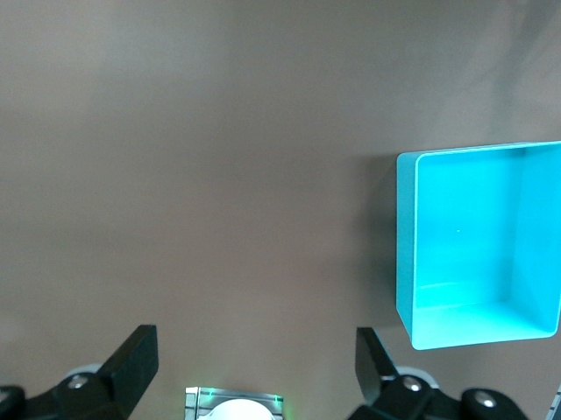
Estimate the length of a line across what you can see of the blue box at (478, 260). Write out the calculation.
Actual span ~ 32.3 cm
Edges: (478, 147), (478, 342)
Span in the image = 342 - 147 = 195 px
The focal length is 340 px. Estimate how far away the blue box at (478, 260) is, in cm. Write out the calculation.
Distance = focal length * actual span / span in the image = 340 * 32.3 / 195 = 56.3 cm
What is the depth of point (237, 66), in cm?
52.7
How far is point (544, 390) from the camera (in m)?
0.695
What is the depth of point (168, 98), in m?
0.536
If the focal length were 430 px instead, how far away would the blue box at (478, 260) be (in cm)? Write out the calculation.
Distance = focal length * actual span / span in the image = 430 * 32.3 / 195 = 71.2 cm
